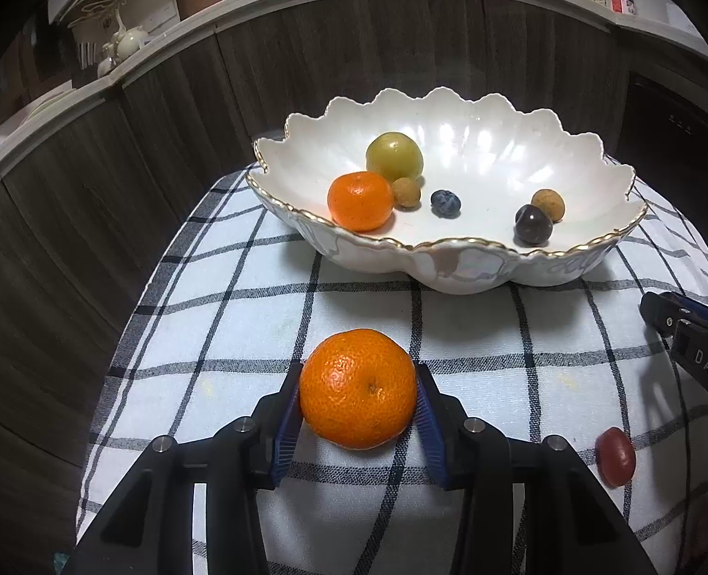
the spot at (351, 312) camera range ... 16 cm
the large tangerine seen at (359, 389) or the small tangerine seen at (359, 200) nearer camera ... The large tangerine
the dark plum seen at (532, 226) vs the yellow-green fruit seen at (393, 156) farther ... The yellow-green fruit
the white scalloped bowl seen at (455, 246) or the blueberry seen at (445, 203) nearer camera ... The white scalloped bowl
